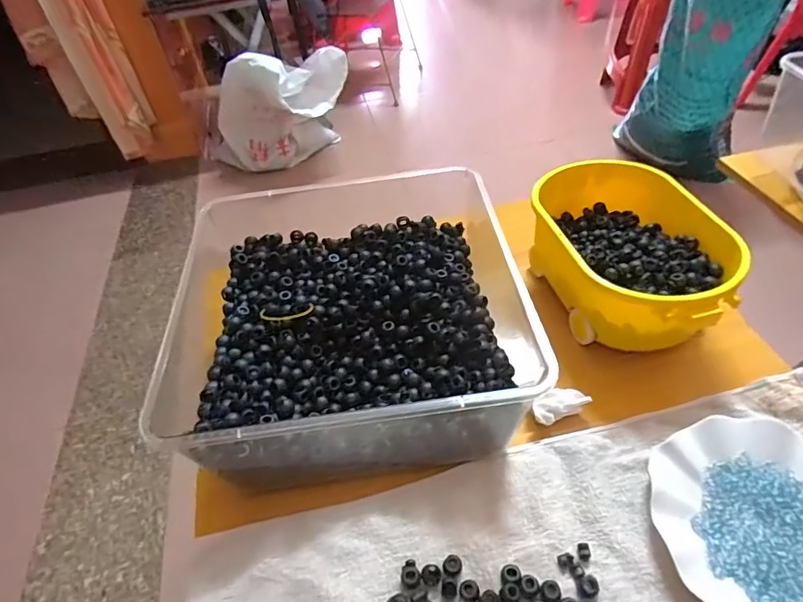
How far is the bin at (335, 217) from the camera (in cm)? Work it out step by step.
Endpoints: (150, 377), (559, 377)
Physical size ~ 42.2 cm
Size in the image = 559 - 150 = 409 px
Focal length ~ 500 px
Distance from the camera = focal length * physical size / size in the image = 500 * 42.2 / 409 = 51.6 cm
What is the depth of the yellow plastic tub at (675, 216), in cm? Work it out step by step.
Endpoints: (529, 254), (751, 254)
Physical size ~ 24.5 cm
Size in the image = 751 - 529 = 222 px
Distance from the camera = focal length * physical size / size in the image = 500 * 24.5 / 222 = 55.2 cm
